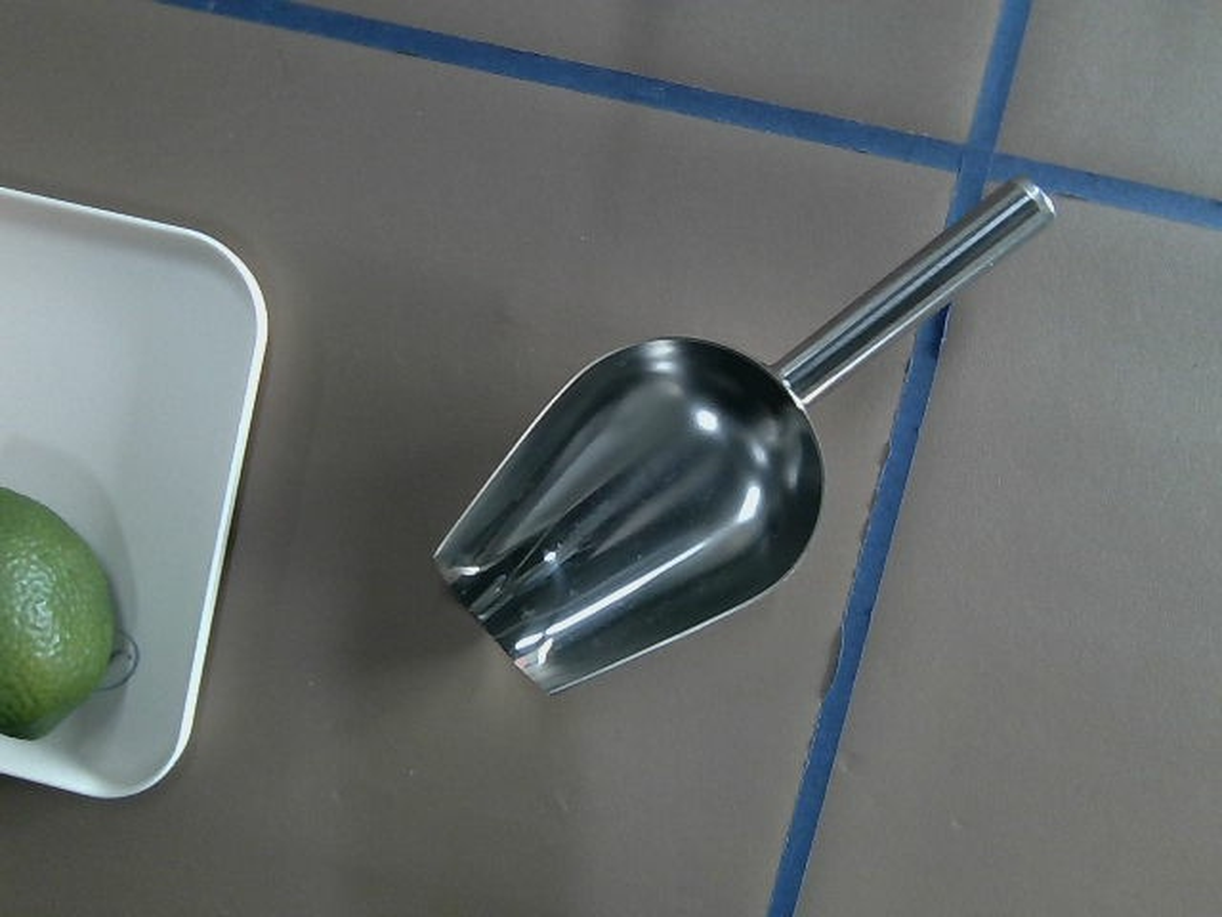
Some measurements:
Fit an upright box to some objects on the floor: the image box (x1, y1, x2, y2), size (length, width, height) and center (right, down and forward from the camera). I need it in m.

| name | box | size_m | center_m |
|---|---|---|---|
| metal scoop | [435, 180, 1054, 692] | [0.227, 0.094, 0.056] | [0.042, -0.008, 0.305] |

